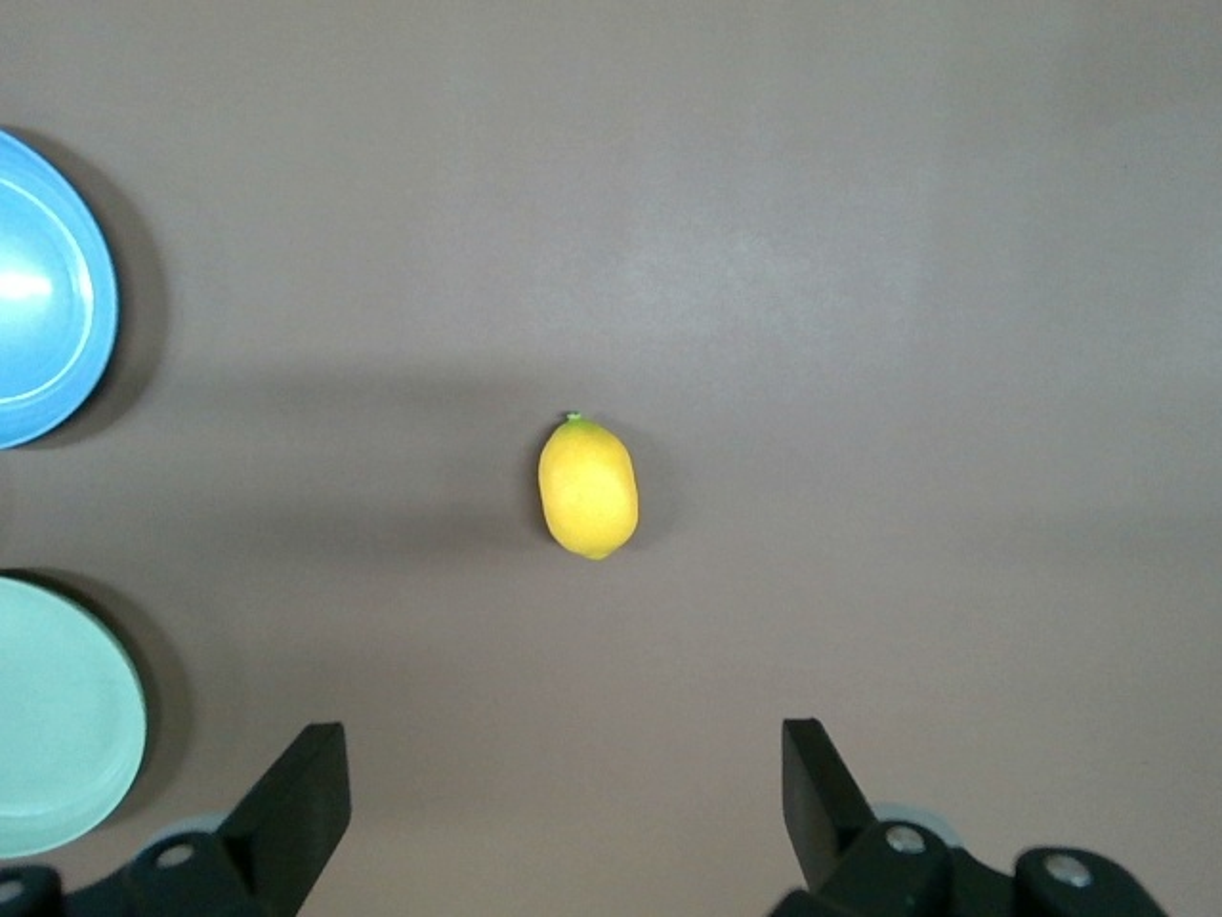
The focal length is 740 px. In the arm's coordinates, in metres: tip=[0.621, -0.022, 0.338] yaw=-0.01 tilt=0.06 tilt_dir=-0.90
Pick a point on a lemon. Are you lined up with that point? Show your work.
Lemon: pixel (587, 482)
Where the gripper would land: (575, 487)
Offset right in the image ≈ 0.007 m
Offset up in the image ≈ 0.004 m
Image right, in the arm's axes = (cos(yaw), sin(yaw)) = (cos(-0.01), sin(-0.01)) = (1.000, -0.010)
Image up, in the arm's axes = (-sin(yaw), cos(yaw)) = (0.010, 1.000)
Move = offset right × image right + offset up × image up = 0.007 × (1.000, -0.010) + 0.004 × (0.010, 1.000) = (0.007, 0.004) m
Target = tip + move = (0.621, -0.022) + (0.007, 0.004) = (0.628, -0.018) m
Distance to move = √(0.007² + 0.004²) = 0.008 m
Lined up (within 0.02 m)? 0.008 < 0.02, so yes
